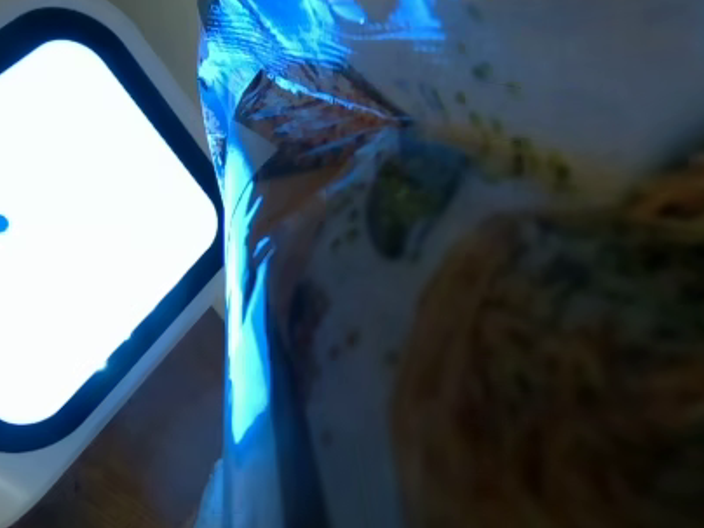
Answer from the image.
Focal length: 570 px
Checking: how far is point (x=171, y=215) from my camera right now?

Roughly 6.0 inches

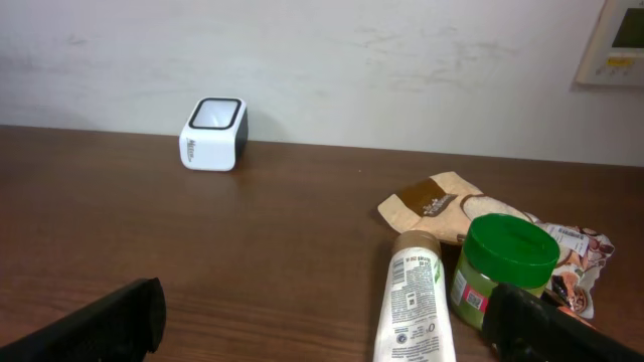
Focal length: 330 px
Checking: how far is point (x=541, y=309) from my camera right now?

Roughly 2.9 inches

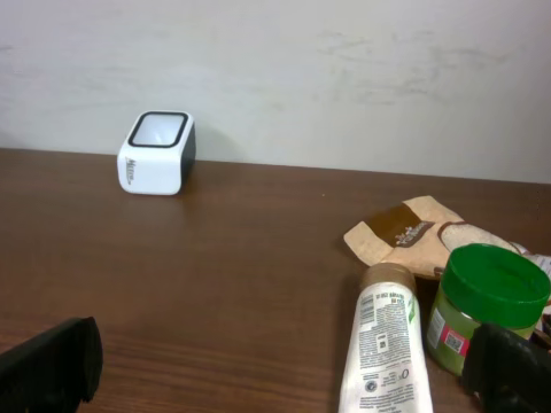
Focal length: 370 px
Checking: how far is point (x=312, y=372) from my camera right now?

Roughly 11.2 inches

